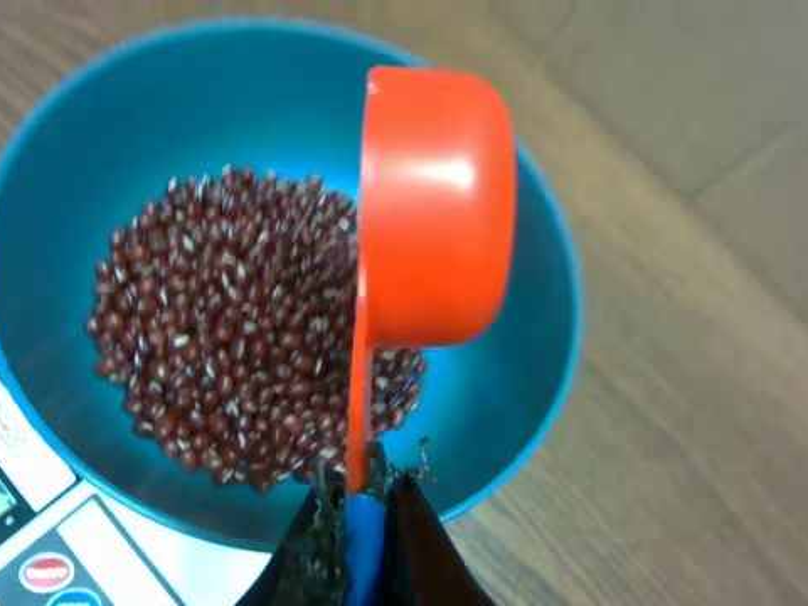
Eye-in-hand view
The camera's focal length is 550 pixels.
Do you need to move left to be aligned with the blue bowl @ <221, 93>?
yep
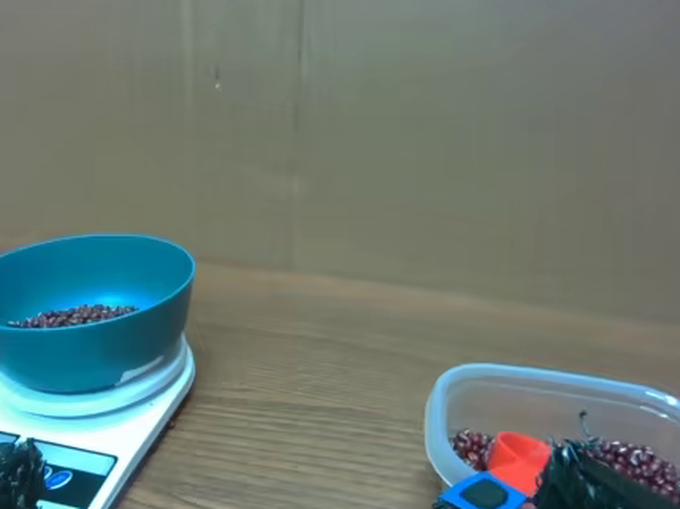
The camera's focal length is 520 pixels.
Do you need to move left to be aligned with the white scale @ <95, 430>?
yep
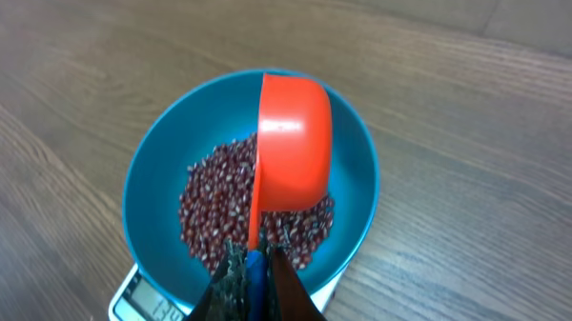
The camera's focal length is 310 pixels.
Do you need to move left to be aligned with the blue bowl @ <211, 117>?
yep
